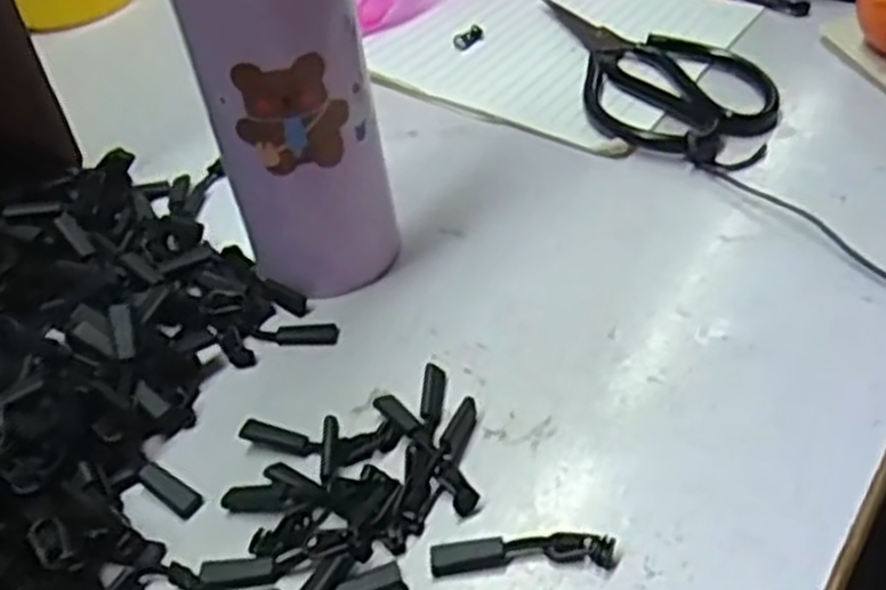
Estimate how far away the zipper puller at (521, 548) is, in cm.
28.2
